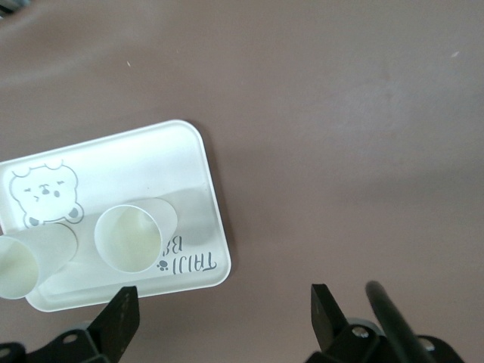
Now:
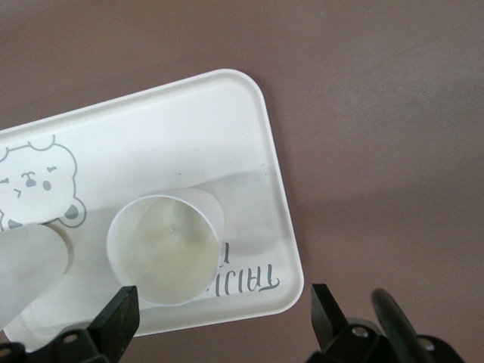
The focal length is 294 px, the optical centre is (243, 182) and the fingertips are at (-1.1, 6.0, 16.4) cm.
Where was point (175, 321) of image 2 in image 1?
[145, 291]
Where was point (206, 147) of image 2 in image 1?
[165, 170]
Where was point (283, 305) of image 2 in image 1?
[218, 281]
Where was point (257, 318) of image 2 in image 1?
[201, 289]
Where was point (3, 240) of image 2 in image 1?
[27, 235]
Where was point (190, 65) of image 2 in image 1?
[153, 115]
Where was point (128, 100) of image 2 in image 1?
[113, 138]
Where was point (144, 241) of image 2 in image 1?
[120, 234]
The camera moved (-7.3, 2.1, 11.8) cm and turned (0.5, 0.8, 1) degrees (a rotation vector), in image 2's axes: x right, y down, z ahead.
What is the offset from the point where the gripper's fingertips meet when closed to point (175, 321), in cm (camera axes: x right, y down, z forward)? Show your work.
Match in image 1: (145, 291)
Lens distortion: small
With the camera's turn undone = (145, 291) rotated by (-0.5, -0.8, -1) degrees = (142, 296)
Parallax in x = 142 - 175 = -33 px
Pixels from centre = 142 - 243 = -101 px
Depth = (focal length * move right - pixels from centre * move ahead) / parallax = (294 * (-7.3) - (-101) * 11.8) / (-33) = (-2146.2 - (-1191.8)) / (-33) = -954.4 / (-33) = 28.9 cm
Right of the camera ~ -6.8 cm
Down from the camera ~ 13.8 cm
Offset = (right, down, depth) - fingertips = (-6.8, 13.8, 28.9) - (-1.1, 6.0, 16.4) = (-5.7, 7.8, 12.5) cm
Would the fingertips close on that exact spot? no
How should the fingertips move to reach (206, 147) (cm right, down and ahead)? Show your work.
Match in image 1: (165, 170)
Lens distortion: small
With the camera's turn undone = (165, 170) rotated by (-0.5, -0.8, -1) degrees = (160, 174)
Parallax in x = 160 - 206 = -46 px
Pixels from centre = 160 - 243 = -83 px
Depth = (focal length * move right - pixels from centre * move ahead) / parallax = (294 * (-7.3) - (-83) * 11.8) / (-46) = (-2146.2 - (-979.4)) / (-46) = -1166.8 / (-46) = 25.4 cm
Right of the camera = (x - centre x) * depth / focal length = (206 - 243) * 25.4 / 294 = -3.2 cm
Down from the camera = (y - centre y) * depth / focal length = (147 - 182) * 25.4 / 294 = -3.0 cm
Offset = (right, down, depth) - fingertips = (-3.2, -3.0, 25.4) - (-1.1, 6.0, 16.4) = (-2.1, -9.0, 9.0) cm
Would the fingertips close on that exact spot? no
